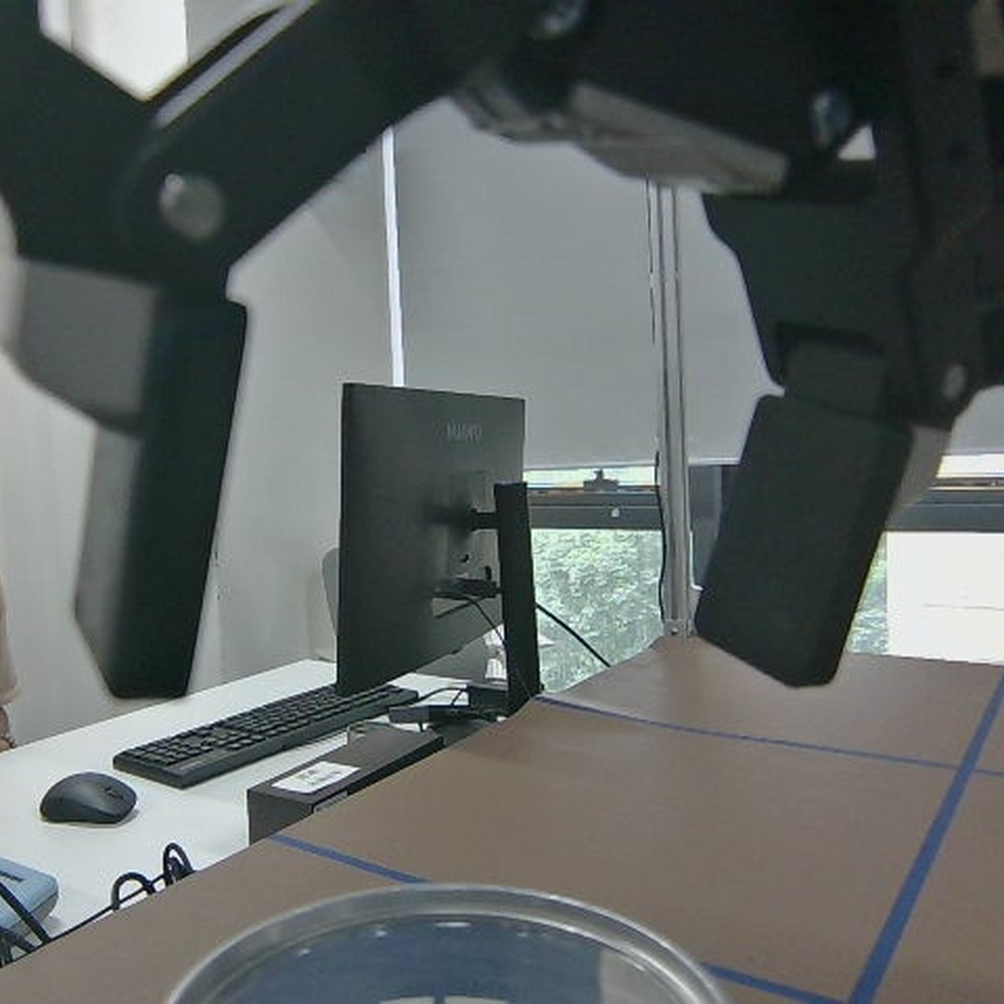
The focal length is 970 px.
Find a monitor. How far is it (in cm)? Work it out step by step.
Pixel: (436, 532)
Edge pixels: (438, 392), (438, 657)
Span in pixels = 657 - 392 = 265 px
Physical span: about 31.1 cm
Distance = focal length * physical span / span in pixels = 970 * 31.1 / 265 = 113.8 cm
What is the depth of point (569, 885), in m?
0.612
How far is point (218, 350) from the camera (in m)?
0.092
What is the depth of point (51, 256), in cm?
8.3
